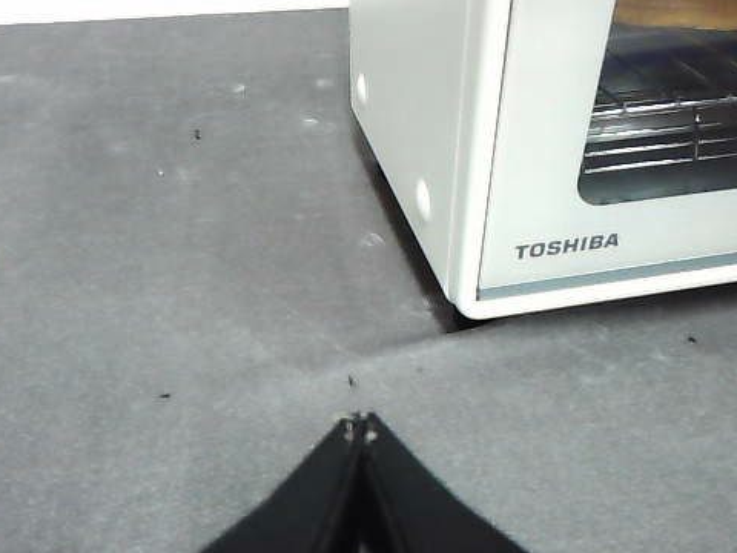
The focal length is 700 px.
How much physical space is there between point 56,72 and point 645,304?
47.5cm

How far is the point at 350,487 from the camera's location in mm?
102

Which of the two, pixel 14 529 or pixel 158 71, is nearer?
pixel 14 529

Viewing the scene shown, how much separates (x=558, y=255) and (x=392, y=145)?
4.25 inches

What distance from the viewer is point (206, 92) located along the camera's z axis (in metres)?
0.52

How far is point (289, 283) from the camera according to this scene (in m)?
0.33

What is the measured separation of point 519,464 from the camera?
24.5 centimetres

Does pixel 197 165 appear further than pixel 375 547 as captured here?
Yes

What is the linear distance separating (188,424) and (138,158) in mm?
231

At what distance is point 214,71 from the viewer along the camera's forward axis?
556 millimetres

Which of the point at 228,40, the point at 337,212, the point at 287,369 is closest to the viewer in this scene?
the point at 287,369

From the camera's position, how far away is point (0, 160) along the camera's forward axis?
435mm

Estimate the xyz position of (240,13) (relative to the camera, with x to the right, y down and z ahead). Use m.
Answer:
(-0.122, -0.252, 0.674)

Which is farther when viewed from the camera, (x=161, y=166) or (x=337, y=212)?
(x=161, y=166)

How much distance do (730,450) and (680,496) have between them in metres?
0.03

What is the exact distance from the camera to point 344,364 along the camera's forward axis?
0.940ft

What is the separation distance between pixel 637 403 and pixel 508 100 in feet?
0.42

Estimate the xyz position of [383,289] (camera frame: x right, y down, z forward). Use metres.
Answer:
(0.007, 0.006, 0.327)

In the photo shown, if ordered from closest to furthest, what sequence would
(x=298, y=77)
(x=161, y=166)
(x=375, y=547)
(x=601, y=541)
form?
1. (x=375, y=547)
2. (x=601, y=541)
3. (x=161, y=166)
4. (x=298, y=77)

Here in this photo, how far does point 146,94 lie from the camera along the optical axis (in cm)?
51.9

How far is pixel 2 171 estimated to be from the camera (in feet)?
1.39

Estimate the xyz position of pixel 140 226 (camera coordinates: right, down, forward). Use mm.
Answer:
(-122, -27, 373)

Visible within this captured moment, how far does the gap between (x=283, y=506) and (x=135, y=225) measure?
1.015 feet
